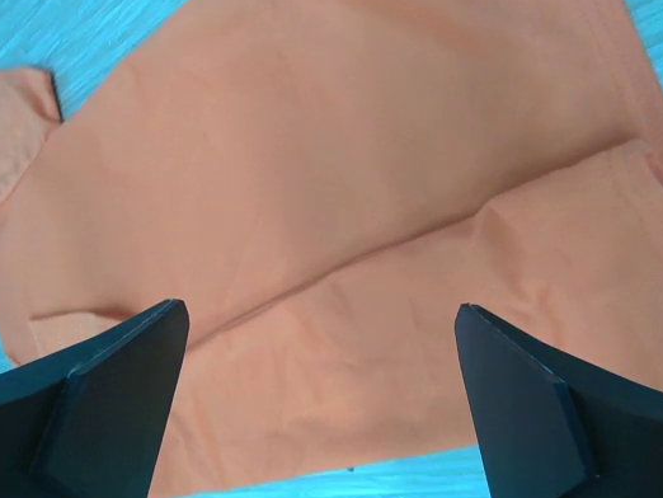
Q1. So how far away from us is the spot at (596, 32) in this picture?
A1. About 0.219m

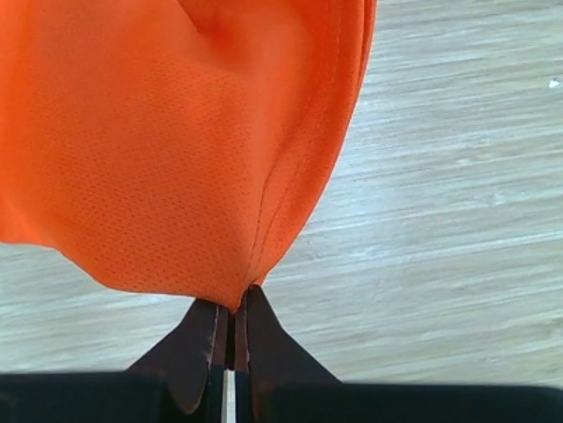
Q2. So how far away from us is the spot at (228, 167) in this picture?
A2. About 0.163m

